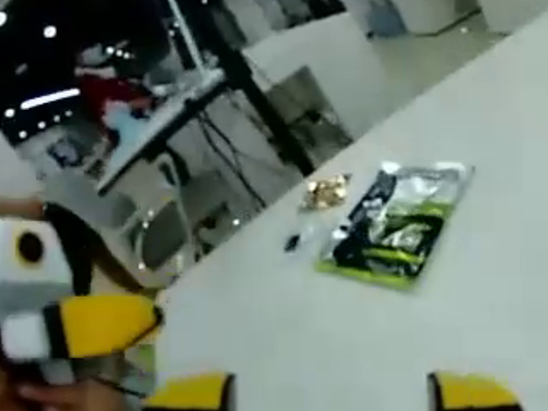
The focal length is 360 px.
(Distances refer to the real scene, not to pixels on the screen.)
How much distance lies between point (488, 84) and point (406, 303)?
358 mm

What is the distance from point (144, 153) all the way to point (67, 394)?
39.5cm

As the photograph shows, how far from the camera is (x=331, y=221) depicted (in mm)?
390

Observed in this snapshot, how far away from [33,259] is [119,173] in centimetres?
32.4

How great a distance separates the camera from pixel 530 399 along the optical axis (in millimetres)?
143

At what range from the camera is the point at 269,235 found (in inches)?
17.54

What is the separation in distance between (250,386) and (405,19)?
153.24 inches

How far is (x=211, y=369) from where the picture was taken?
323 millimetres

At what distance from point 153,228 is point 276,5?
14.578 feet

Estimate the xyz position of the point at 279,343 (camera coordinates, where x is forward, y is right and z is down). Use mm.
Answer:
(300, 3, 121)

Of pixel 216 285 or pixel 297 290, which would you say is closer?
pixel 297 290

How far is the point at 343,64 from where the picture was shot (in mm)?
1850

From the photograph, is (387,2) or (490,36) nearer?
(490,36)

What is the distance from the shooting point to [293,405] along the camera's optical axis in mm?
242

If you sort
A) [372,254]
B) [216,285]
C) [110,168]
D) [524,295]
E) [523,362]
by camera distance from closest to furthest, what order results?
1. [523,362]
2. [524,295]
3. [372,254]
4. [216,285]
5. [110,168]

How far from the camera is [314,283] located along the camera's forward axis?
33.3 cm

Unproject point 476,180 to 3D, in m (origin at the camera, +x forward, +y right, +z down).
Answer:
(0.305, 0.193, -0.026)

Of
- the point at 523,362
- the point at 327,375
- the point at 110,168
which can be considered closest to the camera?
the point at 523,362

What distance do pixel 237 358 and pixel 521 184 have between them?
30.8 cm

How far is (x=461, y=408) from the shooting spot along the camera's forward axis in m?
0.077

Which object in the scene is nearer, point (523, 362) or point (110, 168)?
point (523, 362)

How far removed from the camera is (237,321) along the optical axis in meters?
0.357

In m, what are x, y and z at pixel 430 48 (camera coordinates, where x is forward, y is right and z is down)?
(2.805, 1.362, -1.445)
